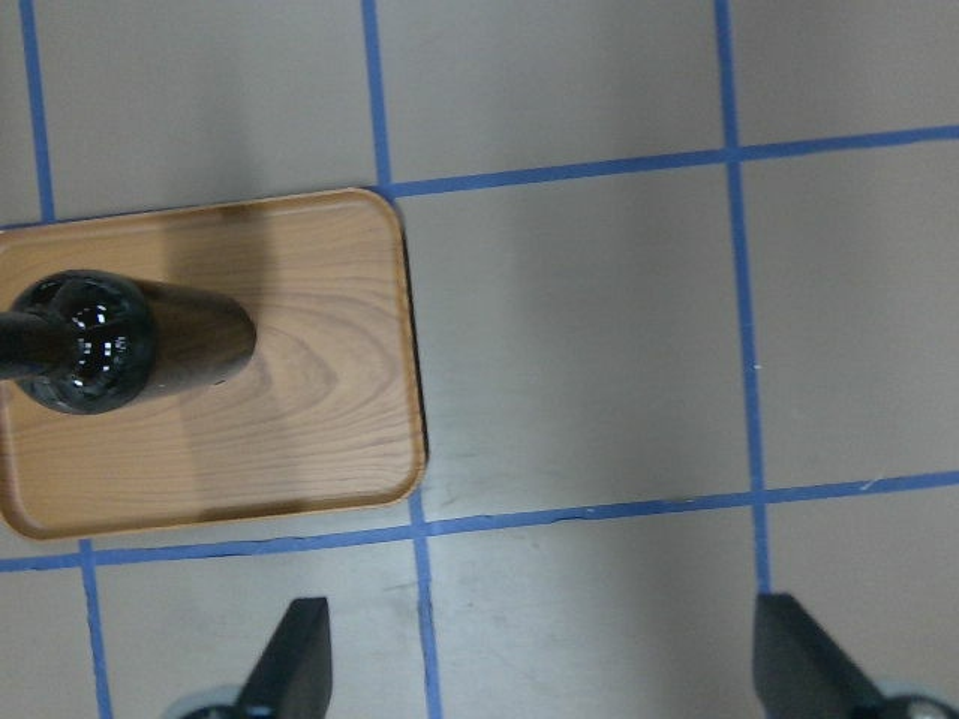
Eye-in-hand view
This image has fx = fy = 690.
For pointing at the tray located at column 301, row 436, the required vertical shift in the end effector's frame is down.
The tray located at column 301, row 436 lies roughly 36 centimetres from the fingertips.
